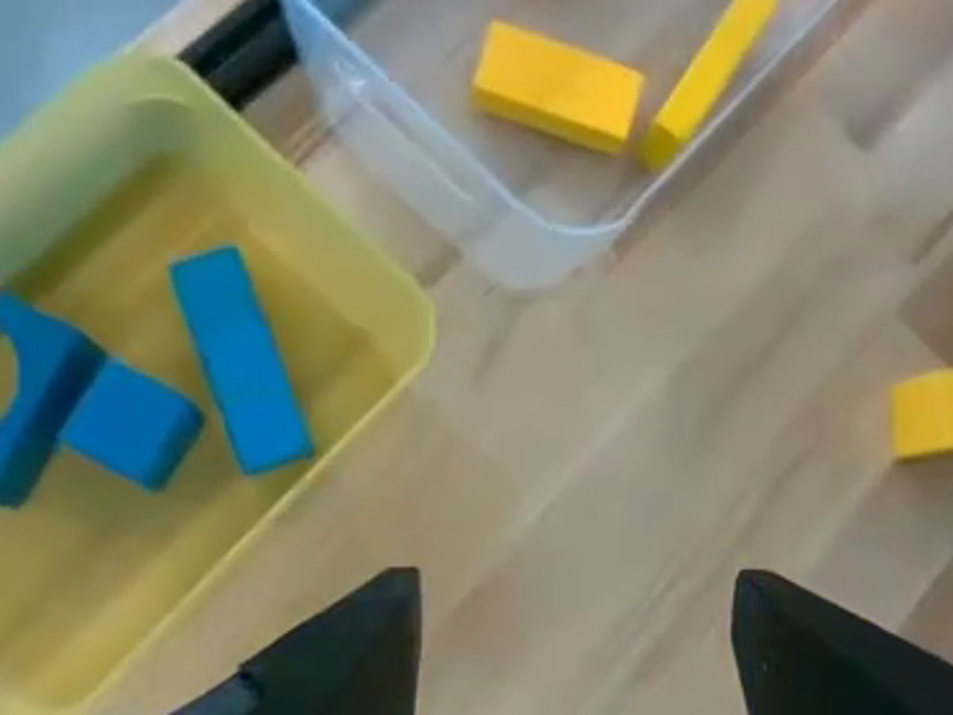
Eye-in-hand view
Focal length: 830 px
Q: If my eyes are on the small yellow wooden cube at pixel [951, 404] and I'm where the camera is, should I glance left or right to spot the small blue cube at pixel [134, 425]?
A: Left
Q: From the camera's view, does the small yellow wooden cube at pixel [951, 404] add to the count of things on the gripper's left side?
A: No
Q: To slide the blue block at pixel [236, 346] to the nearest side edge of the photo, which way should it move, right or left?
A: Left
